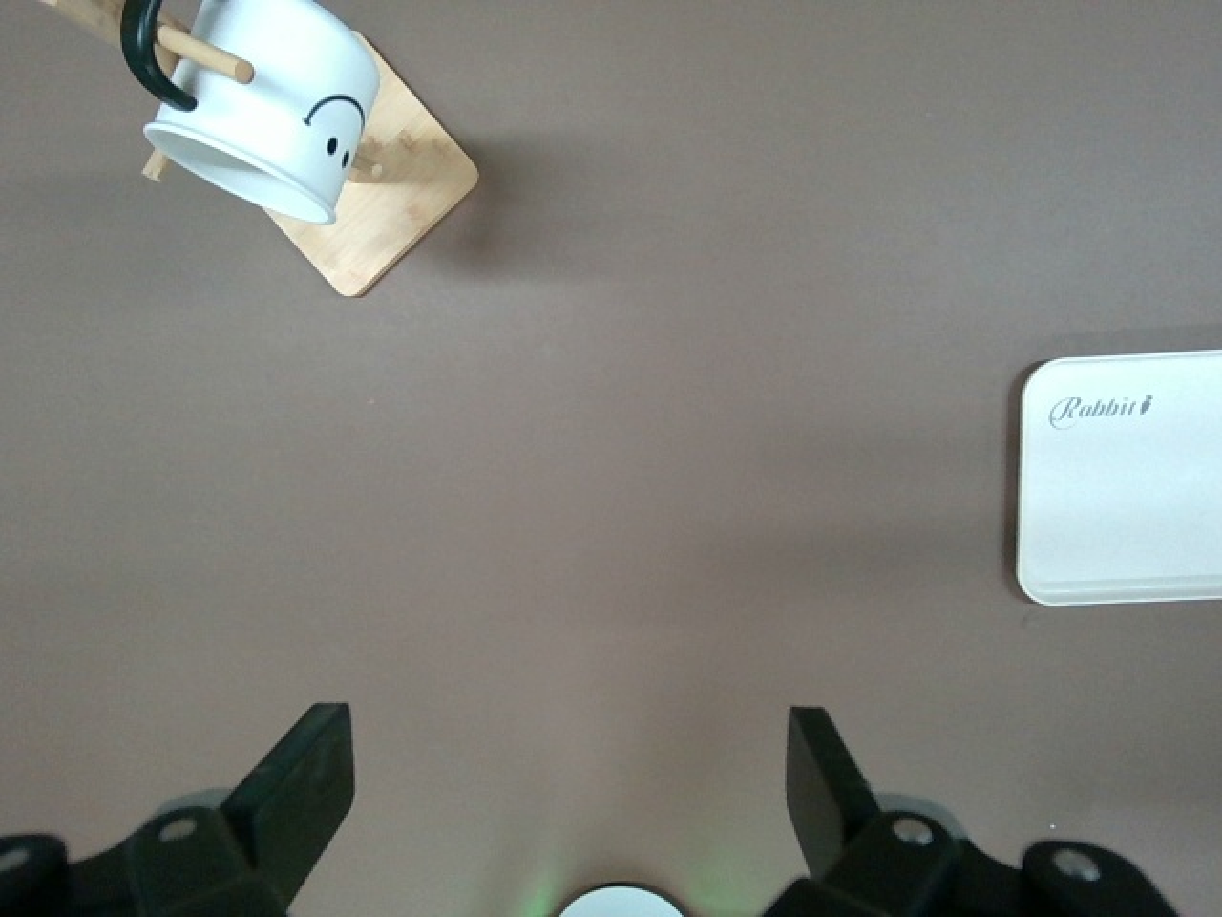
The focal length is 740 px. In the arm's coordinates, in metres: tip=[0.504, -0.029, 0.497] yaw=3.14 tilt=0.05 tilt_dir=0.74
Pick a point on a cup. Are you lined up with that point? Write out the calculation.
Cup: at (273, 138)
Spot straight below the gripper: (626, 467)
Gap right in the picture ≈ -0.156 m
Gap up in the picture ≈ 0.198 m
Picture right, in the arm's axes = (cos(yaw), sin(yaw)) = (cos(3.14), sin(3.14)) = (-1.000, 0.002)
Picture up, in the arm's axes = (-sin(yaw), cos(yaw)) = (-0.002, -1.000)
Move = gap right × picture right + gap up × picture up = -0.156 × (-1.000, 0.002) + 0.198 × (-0.002, -1.000) = (0.156, -0.198) m
New position = tip + move = (0.504, -0.029) + (0.156, -0.198) = (0.660, -0.227) m
Length of the move = √(0.156² + (-0.198)²) = 0.252 m
Lined up (within 0.02 m)? 0.252 ≥ 0.02, so no
